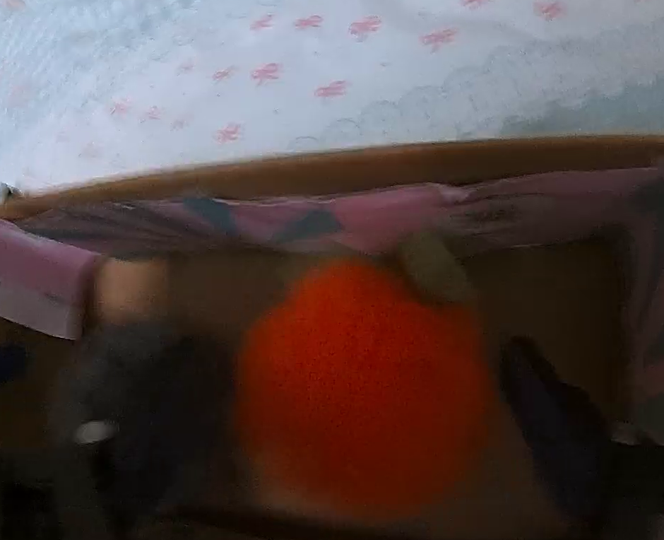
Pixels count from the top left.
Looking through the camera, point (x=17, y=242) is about 19.8 cm away.
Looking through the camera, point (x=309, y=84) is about 20.8 cm away.
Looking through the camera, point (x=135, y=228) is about 16.4 cm away.
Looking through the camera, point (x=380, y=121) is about 19.4 cm away.
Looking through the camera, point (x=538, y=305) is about 15.6 cm away.
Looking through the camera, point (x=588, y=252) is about 14.9 cm away.
